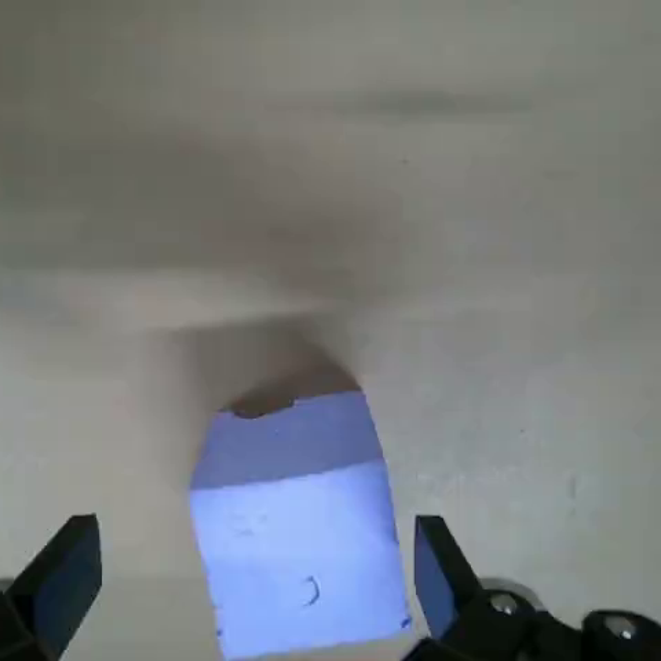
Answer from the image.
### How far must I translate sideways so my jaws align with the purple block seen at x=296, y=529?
1.0 cm to the right

